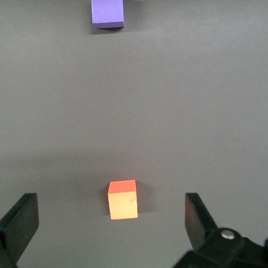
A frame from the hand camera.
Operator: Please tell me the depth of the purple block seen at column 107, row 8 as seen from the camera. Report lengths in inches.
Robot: 19.1 in
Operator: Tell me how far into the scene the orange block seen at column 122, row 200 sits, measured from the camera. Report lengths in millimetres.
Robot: 550 mm
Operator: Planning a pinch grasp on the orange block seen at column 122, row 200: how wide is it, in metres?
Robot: 0.064 m
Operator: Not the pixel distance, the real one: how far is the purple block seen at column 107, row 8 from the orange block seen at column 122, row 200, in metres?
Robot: 0.401 m
